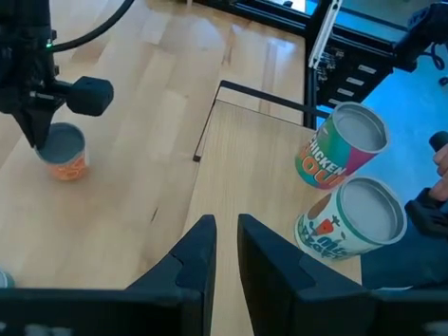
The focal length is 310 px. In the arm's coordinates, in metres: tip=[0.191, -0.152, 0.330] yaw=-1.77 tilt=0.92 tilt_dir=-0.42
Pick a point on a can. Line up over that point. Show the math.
Can: pixel (350, 138)
Where the gripper would land: (129, 322)
Offset right in the picture ~ 0.182 m
Offset up in the picture ~ 0.150 m
Picture right, in the arm's axes = (cos(yaw), sin(yaw)) = (cos(-1.77), sin(-1.77)) = (-0.198, -0.980)
Picture up, in the arm's axes = (-sin(yaw), cos(yaw)) = (0.980, -0.198)
Move = offset right * picture right + offset up * picture up = 0.182 * (-0.198, -0.980) + 0.150 * (0.980, -0.198) = (0.111, -0.208) m
Goal = tip + move = (0.191, -0.152) + (0.111, -0.208) = (0.302, -0.360) m
Length of the move = sqrt(0.111**2 + (-0.208)**2) = 0.236 m
Lined up before the move (within 0.02 m)? 0.236 >= 0.02, so no
